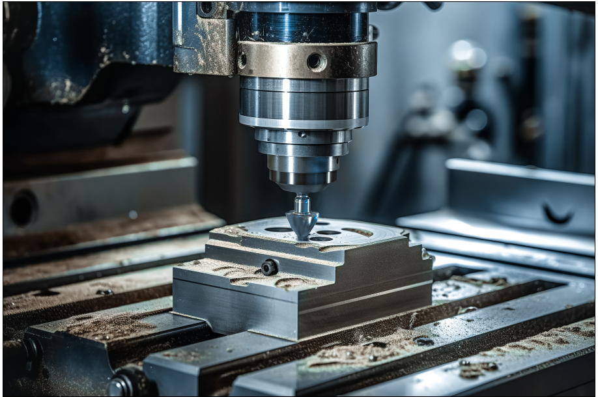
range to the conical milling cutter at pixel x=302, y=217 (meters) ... 0.814
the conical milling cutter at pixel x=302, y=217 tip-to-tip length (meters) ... 0.030
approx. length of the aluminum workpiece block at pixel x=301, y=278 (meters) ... 0.162
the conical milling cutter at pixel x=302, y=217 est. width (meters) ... 0.020
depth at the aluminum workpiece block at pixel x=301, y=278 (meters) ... 0.784
